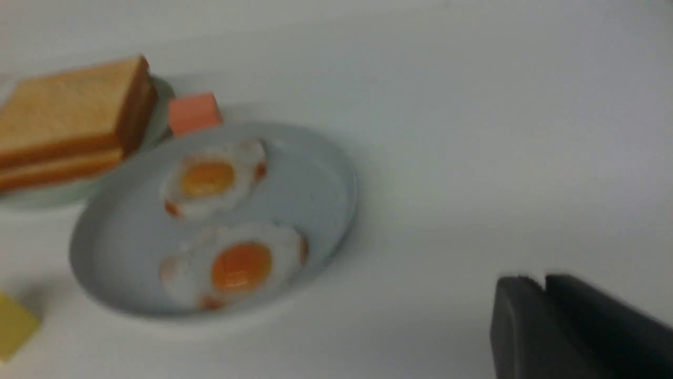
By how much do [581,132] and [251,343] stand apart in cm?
26.4

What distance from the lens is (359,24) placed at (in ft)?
1.661

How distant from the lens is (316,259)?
28.7 cm

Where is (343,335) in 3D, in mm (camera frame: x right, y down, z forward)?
(-2, 73, 255)

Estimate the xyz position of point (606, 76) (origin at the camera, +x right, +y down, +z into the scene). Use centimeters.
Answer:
(20.5, -9.6, 37.9)

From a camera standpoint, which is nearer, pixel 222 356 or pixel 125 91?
pixel 222 356

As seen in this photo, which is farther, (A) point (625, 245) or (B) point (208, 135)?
(B) point (208, 135)

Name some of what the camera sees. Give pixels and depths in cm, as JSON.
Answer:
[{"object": "grey plate", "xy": [326, 184], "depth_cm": 33.5}]

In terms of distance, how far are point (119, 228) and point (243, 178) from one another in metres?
0.090

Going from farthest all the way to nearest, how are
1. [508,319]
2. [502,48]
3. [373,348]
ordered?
1. [502,48]
2. [373,348]
3. [508,319]

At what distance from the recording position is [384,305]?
26.4 centimetres

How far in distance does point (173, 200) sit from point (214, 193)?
29 millimetres

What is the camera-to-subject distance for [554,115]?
0.356 m

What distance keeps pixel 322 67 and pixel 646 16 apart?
0.979 feet

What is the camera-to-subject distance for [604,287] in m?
0.253

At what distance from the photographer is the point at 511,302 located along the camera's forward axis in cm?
9.7

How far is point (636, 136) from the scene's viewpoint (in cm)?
32.8

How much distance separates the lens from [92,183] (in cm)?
36.7
